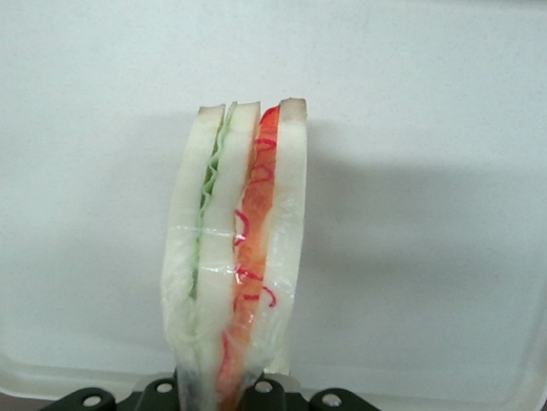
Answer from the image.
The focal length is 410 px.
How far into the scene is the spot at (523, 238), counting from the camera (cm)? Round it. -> Depth: 24 centimeters.
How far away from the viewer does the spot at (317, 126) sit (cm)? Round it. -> About 23 centimeters from the camera.
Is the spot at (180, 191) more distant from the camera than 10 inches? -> no
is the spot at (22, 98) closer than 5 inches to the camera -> no
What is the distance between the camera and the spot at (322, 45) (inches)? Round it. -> Looks like 8 inches.
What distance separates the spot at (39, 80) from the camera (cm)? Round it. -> Looks like 22 centimeters.
